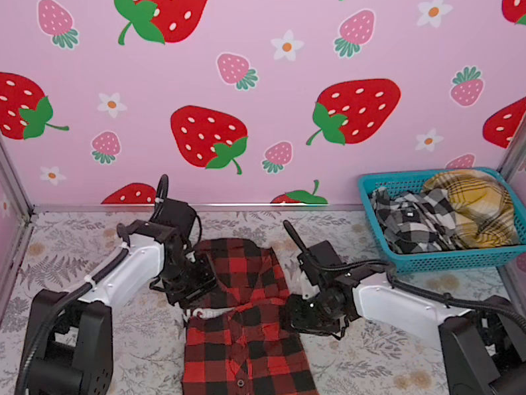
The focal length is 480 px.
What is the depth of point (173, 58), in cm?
95.6
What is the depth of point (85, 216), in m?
1.216
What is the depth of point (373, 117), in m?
1.064
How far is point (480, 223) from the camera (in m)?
1.101
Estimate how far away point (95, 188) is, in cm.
121.6
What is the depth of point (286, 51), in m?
0.957
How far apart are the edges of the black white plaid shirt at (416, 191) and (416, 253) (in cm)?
17.9
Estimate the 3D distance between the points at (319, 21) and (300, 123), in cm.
22.4
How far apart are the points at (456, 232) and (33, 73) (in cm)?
97.3
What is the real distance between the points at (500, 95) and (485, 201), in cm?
22.8
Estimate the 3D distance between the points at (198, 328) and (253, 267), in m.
0.208
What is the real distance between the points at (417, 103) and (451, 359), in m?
0.702
